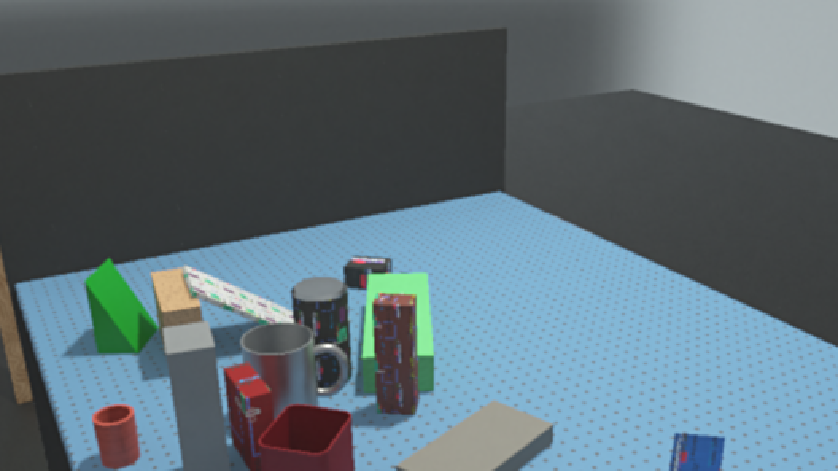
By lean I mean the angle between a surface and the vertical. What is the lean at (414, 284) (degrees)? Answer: 90 degrees
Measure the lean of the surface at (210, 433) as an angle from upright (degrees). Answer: 0 degrees
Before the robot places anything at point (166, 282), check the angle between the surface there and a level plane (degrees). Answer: 0 degrees
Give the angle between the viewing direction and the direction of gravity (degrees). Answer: 70 degrees
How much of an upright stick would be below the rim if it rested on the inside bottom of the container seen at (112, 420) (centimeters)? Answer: 4.6 cm
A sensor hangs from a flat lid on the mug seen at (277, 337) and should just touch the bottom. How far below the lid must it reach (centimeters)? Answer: 9.2 cm
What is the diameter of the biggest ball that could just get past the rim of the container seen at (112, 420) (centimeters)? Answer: 3.4 cm
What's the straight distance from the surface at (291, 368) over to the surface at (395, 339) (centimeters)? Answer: 11.5 cm
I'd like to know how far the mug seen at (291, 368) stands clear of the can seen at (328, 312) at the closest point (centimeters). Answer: 1.5 cm
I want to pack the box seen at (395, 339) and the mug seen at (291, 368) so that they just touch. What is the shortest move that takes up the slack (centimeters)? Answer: 3.1 cm
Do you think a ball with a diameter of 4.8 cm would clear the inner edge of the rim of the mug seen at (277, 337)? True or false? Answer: true
